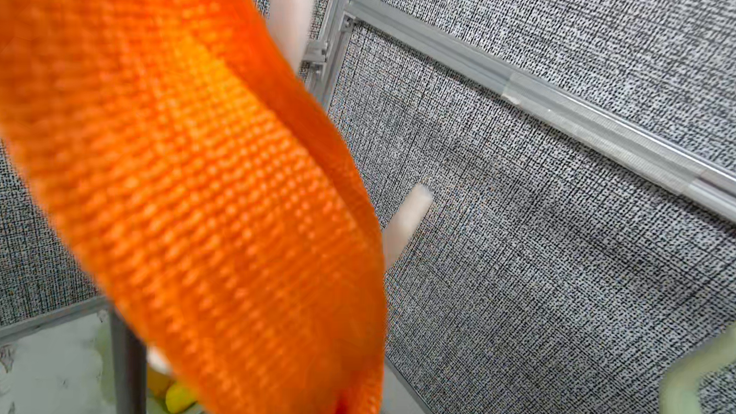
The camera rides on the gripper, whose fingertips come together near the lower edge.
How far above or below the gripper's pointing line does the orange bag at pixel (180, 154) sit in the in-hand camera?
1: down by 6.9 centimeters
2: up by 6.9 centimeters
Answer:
2
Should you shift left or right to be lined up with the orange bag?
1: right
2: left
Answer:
2
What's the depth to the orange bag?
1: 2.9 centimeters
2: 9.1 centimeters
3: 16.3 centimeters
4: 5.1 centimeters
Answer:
4
